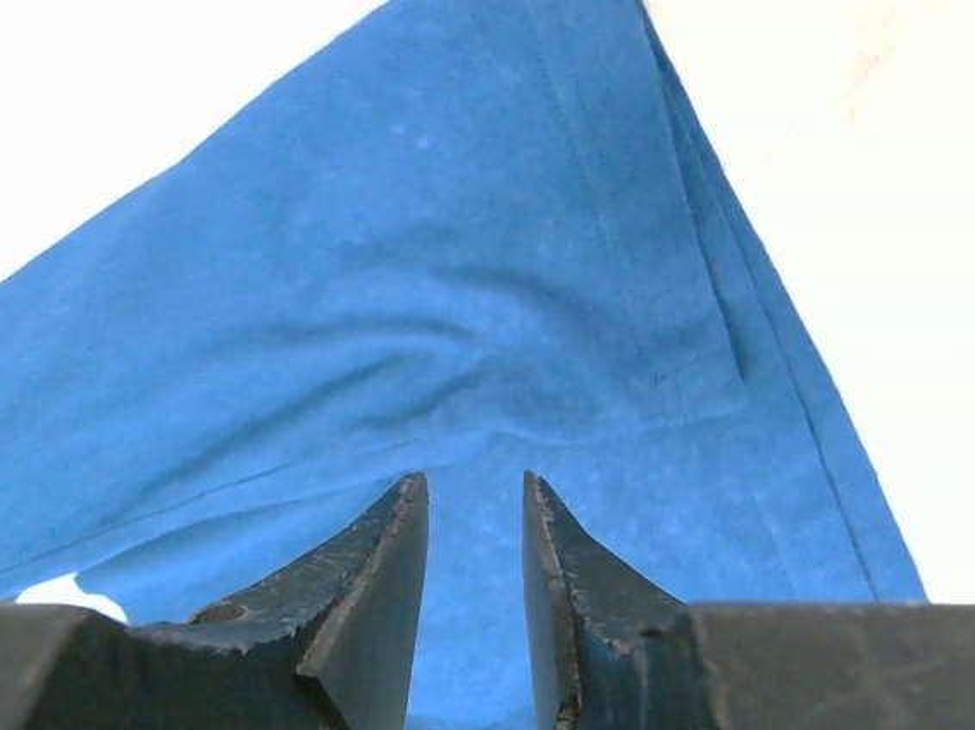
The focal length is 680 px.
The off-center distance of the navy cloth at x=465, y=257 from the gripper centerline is 0.2 inches to the left.
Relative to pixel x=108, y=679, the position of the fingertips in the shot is higher.
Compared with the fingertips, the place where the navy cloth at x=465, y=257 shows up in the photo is higher.
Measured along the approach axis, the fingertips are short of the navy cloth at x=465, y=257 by 3.4 inches.
